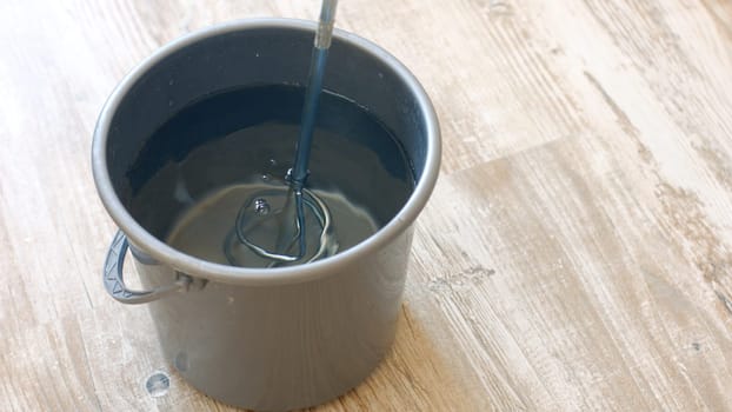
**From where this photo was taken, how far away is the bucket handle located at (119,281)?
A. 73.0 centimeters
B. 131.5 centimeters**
B. 131.5 centimeters

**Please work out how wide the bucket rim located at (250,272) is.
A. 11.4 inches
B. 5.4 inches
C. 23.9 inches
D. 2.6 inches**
A. 11.4 inches

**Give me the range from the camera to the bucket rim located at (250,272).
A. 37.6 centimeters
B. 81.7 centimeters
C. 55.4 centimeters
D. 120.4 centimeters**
D. 120.4 centimeters

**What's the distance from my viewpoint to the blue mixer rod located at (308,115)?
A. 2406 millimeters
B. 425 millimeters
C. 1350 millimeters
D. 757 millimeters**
C. 1350 millimeters

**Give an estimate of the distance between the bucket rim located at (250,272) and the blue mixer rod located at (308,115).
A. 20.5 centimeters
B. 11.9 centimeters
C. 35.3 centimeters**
A. 20.5 centimeters

